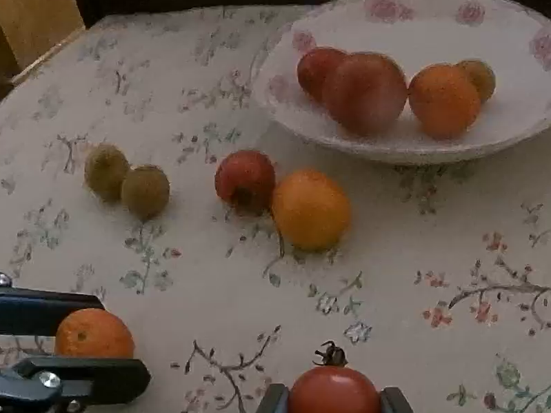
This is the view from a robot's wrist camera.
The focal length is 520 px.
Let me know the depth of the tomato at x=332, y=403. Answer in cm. 13.5
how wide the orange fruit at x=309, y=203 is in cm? 3.5
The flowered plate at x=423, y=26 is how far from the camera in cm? 30.8
